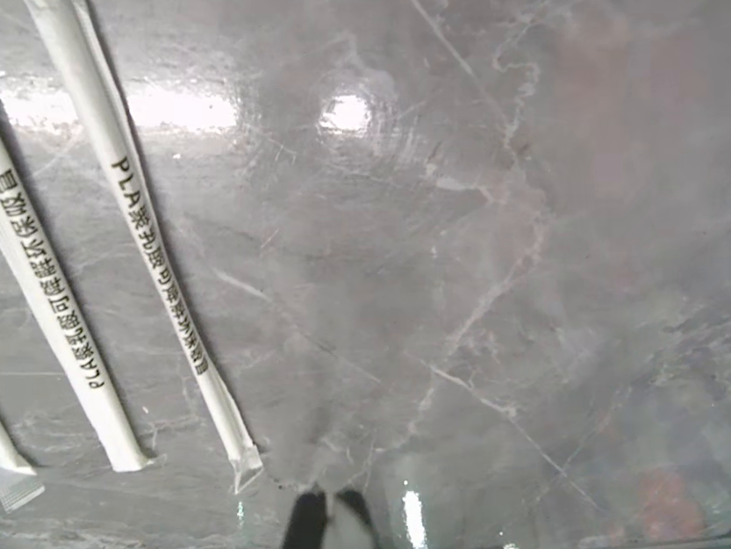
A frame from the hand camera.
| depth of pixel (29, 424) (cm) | 22 |
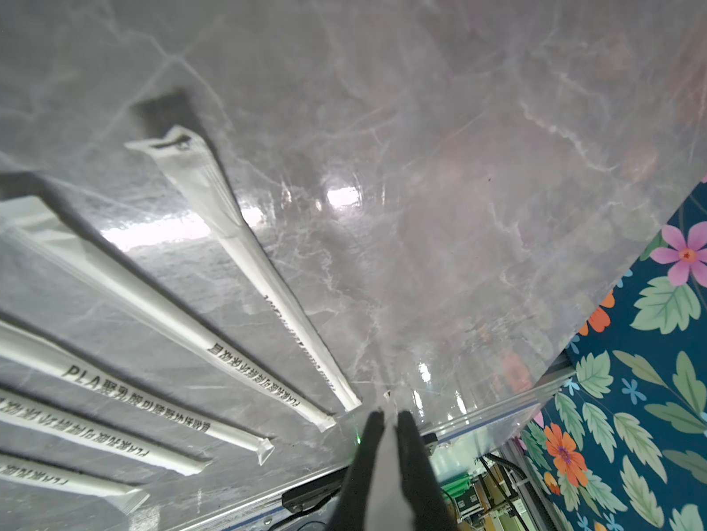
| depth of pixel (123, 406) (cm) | 17 |
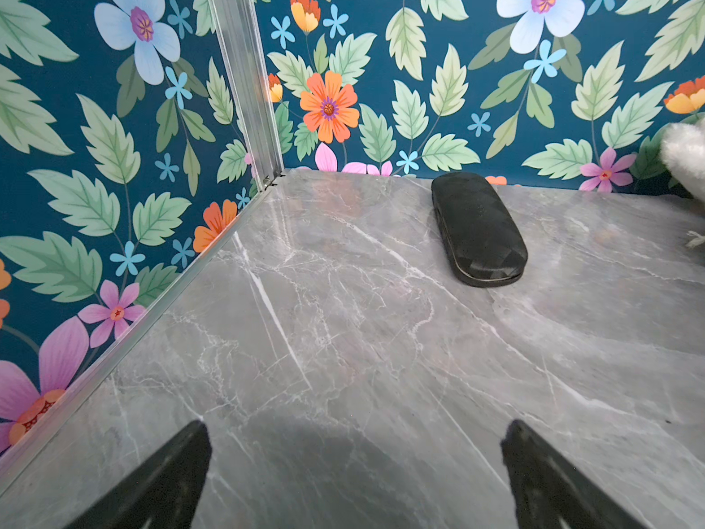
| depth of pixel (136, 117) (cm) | 30 |
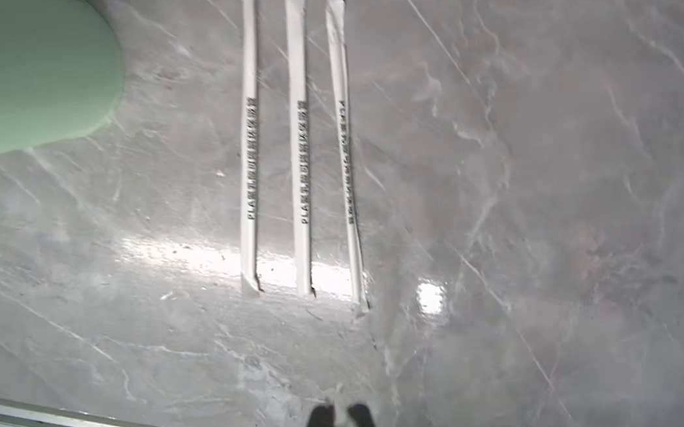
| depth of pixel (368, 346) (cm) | 38 |
